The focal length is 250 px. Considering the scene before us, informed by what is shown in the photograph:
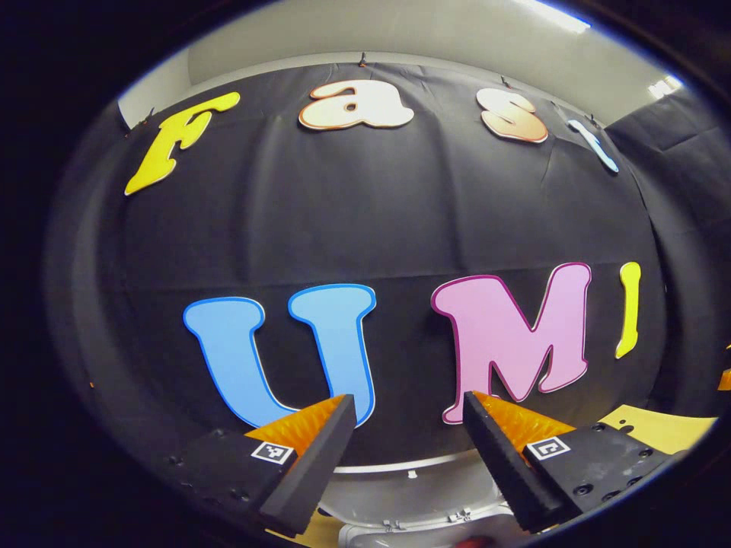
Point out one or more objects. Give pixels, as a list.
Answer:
- wooden table (669, 430)

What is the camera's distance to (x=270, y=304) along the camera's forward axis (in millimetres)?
353

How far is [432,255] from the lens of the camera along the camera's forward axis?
0.357 metres

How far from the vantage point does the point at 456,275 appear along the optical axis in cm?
35.4

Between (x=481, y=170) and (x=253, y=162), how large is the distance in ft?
1.360

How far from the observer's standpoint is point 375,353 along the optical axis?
0.353 metres

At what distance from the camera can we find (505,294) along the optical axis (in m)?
0.347

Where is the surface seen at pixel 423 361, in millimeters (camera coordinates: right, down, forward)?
(87, 155, 350)

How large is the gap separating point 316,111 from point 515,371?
0.683 meters

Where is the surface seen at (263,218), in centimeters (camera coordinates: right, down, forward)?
(-16.8, -10.0, 36.1)

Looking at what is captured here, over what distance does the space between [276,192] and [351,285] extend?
214 millimetres

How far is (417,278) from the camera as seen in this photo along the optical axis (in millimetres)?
355

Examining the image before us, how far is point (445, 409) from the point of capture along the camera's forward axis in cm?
34.5

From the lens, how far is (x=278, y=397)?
0.345m

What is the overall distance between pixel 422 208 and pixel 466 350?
0.879ft
